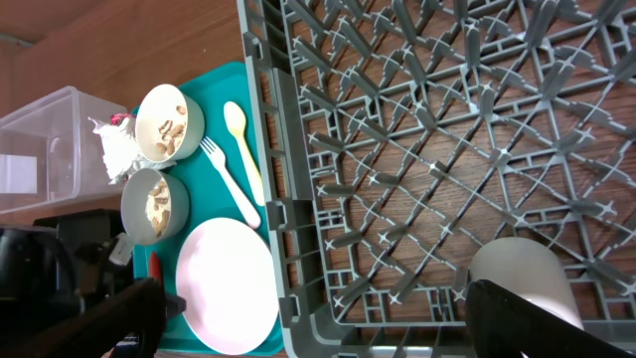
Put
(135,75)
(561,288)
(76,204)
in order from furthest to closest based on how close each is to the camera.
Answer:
(76,204) > (135,75) > (561,288)

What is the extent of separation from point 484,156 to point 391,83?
13.0 cm

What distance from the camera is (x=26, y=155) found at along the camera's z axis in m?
0.691

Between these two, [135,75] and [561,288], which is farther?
[135,75]

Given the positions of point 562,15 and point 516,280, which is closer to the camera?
point 516,280

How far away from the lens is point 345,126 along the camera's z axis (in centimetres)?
39.3

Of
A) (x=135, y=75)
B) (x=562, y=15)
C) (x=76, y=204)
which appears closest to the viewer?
(x=562, y=15)

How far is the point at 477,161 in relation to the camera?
0.324 m

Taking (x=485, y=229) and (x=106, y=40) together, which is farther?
(x=106, y=40)

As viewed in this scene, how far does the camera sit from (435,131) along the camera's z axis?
345 millimetres

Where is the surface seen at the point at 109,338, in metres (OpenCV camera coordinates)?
(-0.045, 0.036, 0.071)

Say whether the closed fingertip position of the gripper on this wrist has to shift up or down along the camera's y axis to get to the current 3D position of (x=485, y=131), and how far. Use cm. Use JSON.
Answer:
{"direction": "up", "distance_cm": 8.0}

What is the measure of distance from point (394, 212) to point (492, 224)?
0.098 metres

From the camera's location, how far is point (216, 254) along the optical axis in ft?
1.559

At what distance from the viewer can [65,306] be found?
32.7cm

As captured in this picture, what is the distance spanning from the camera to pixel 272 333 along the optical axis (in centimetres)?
42.9

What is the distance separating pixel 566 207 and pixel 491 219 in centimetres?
6.2

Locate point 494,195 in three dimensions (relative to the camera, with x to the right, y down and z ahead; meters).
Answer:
(0.176, 0.018, 0.314)

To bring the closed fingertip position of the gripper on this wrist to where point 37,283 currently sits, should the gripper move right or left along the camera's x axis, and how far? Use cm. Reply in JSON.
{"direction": "left", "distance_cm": 26.8}

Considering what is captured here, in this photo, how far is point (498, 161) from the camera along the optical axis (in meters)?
0.313

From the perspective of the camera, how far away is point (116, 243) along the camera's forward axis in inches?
15.71

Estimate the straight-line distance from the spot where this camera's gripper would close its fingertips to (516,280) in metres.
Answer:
0.206

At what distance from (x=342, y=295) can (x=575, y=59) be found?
1.006 feet

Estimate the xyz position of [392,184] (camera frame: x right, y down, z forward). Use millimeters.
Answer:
(84, 8, 350)

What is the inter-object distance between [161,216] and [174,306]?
0.168m

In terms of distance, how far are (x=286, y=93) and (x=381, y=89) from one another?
112mm

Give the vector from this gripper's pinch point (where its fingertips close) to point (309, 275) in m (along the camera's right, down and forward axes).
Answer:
(-0.006, 0.075, 0.265)
